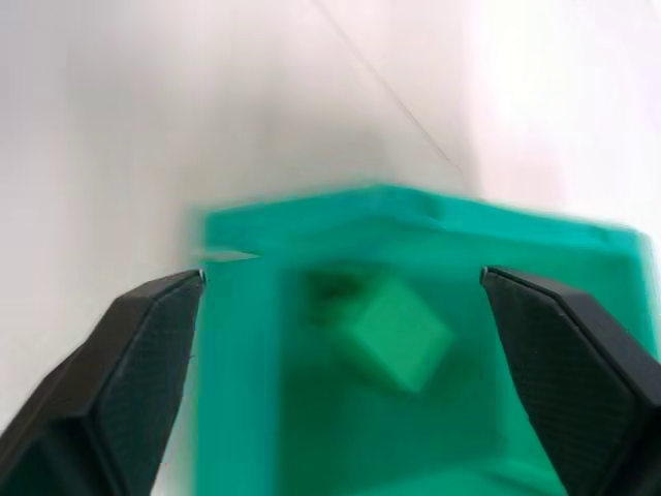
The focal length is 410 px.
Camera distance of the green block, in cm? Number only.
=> 15.5
